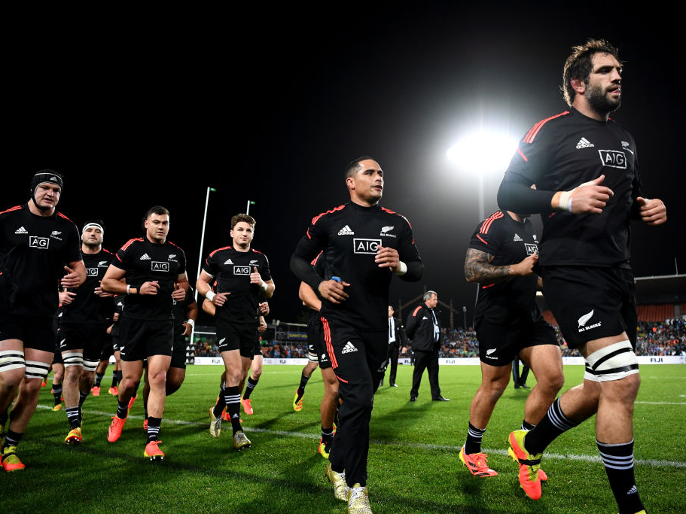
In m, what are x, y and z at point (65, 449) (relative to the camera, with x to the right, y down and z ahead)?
(-3.05, 2.13, 5.24)

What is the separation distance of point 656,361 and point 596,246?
34.1m

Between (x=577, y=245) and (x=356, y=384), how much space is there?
5.67 ft

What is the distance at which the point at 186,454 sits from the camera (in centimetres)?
512

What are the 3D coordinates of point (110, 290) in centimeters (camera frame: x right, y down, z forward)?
(-285, 42, 583)

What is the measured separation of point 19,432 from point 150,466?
1.31 m

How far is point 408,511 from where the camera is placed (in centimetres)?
328

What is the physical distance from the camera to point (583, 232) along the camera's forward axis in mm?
2869

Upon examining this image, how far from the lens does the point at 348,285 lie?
3.69m

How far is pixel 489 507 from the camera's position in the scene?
3.38m

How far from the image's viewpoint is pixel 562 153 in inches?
120

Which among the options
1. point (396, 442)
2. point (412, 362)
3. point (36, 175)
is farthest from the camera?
point (412, 362)

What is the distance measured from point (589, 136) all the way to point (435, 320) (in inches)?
355

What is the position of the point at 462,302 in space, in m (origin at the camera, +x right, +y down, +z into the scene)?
(18.67, 7.20, 76.27)

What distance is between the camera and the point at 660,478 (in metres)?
4.10

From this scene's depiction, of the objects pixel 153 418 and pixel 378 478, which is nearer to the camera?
pixel 378 478

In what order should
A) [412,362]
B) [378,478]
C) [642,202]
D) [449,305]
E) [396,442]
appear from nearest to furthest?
1. [642,202]
2. [378,478]
3. [396,442]
4. [412,362]
5. [449,305]

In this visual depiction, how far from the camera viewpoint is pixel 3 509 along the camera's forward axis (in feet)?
10.7

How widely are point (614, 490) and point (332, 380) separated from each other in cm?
281

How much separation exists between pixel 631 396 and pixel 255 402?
342 inches

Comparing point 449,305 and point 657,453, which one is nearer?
point 657,453

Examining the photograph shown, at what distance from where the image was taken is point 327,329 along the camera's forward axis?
12.8ft

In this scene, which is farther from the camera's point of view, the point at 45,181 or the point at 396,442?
the point at 396,442
